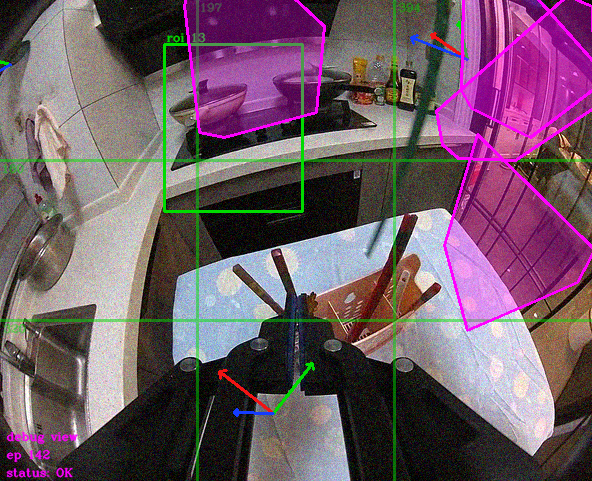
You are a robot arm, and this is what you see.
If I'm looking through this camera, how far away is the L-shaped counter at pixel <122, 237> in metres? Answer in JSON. {"answer_m": 0.469}
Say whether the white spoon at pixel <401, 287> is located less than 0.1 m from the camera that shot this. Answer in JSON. {"answer": false}
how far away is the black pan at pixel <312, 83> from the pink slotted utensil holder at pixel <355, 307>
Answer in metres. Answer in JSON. {"answer_m": 0.750}
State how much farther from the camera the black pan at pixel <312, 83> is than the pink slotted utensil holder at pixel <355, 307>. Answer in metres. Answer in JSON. {"answer_m": 0.380}
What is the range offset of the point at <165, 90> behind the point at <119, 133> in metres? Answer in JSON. {"answer_m": 0.244}
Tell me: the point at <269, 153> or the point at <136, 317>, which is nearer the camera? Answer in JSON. {"answer": "point at <136, 317>"}
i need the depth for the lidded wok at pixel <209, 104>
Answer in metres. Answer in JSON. {"answer_m": 0.630}
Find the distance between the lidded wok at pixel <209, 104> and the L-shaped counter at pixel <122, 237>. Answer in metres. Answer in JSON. {"answer_m": 0.507}
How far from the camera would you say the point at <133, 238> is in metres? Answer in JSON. {"answer_m": 0.461}
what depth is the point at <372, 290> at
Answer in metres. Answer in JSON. {"answer_m": 0.273}
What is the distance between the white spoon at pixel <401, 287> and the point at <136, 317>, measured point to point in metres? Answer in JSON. {"answer_m": 0.476}
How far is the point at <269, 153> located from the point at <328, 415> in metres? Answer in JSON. {"answer_m": 0.659}
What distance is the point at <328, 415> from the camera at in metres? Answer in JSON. {"answer_m": 0.255}
